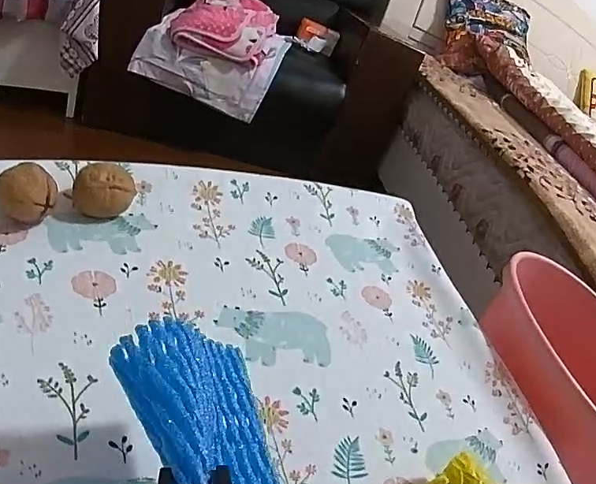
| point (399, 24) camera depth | 182.8 centimeters. |
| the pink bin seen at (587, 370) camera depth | 44.4 centimeters. |
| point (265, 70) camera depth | 131.1 centimeters. |
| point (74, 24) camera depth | 118.9 centimeters. |
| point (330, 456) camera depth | 21.0 centimeters. |
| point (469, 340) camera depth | 32.3 centimeters. |
